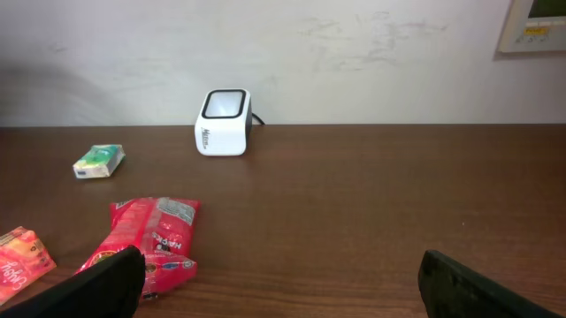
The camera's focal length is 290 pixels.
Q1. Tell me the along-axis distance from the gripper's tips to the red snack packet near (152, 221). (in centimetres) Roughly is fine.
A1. Roughly 18 centimetres.

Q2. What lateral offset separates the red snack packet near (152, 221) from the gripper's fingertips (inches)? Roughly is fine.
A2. That's 5 inches to the left.

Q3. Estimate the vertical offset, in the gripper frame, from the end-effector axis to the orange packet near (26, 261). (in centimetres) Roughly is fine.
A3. Go 14 centimetres down.

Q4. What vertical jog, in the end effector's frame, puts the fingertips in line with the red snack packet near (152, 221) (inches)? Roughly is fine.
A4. Move the gripper 5 inches down.

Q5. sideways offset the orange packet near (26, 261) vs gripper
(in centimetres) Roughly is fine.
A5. I'd say 25 centimetres to the left.

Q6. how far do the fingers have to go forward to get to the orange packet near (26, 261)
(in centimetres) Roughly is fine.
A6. I'd say 14 centimetres.

